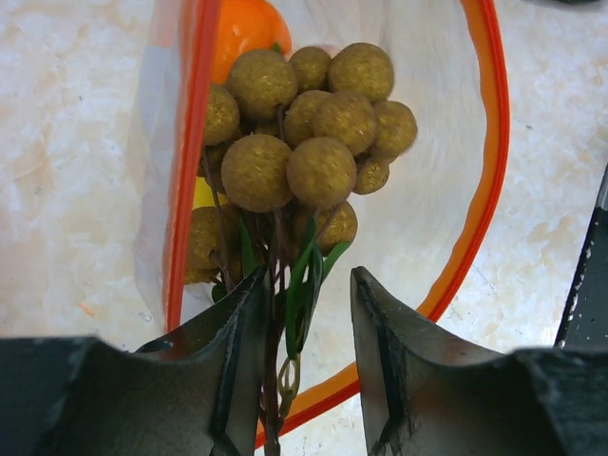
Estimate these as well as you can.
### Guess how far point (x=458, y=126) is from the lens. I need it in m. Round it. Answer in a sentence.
Point (x=458, y=126) has a depth from the camera of 0.35 m.

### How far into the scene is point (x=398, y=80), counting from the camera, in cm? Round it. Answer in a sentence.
The camera sees point (x=398, y=80) at a depth of 36 cm.

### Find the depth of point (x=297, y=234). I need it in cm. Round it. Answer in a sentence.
Point (x=297, y=234) sits 14 cm from the camera.

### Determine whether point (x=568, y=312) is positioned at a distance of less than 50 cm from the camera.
yep

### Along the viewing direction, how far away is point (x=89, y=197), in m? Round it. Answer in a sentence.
The distance between the lens and point (x=89, y=197) is 0.30 m.

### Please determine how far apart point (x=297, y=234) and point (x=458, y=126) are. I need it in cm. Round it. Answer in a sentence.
The segment joining point (x=297, y=234) and point (x=458, y=126) has a length of 28 cm.

